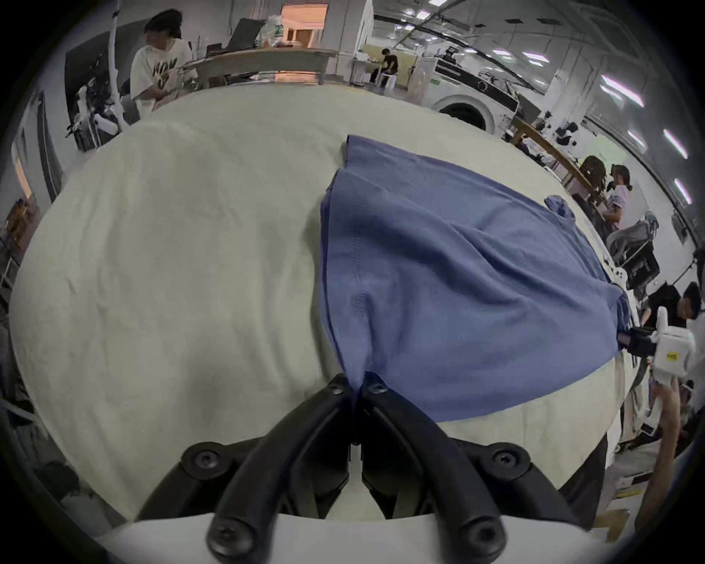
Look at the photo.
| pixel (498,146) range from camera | 0.526 m |
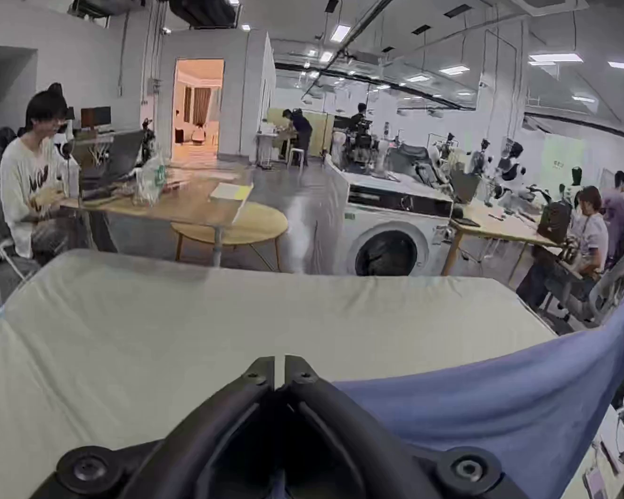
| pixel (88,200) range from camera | 0.793 m |
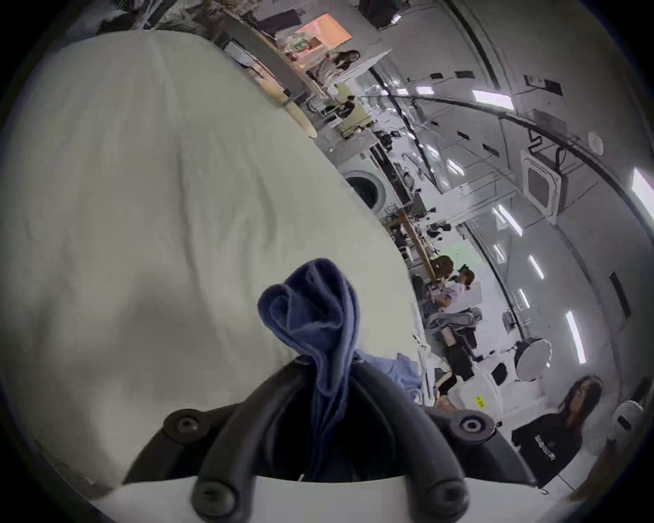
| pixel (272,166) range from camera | 0.404 m |
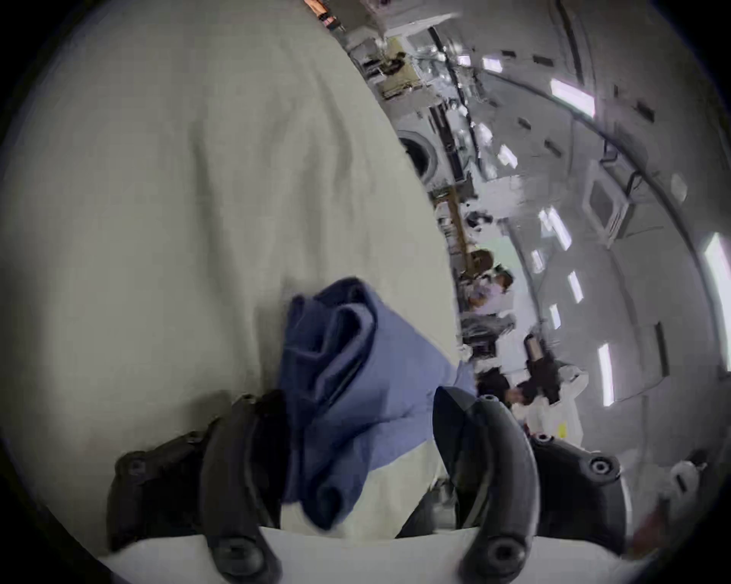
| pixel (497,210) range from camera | 5.803 m |
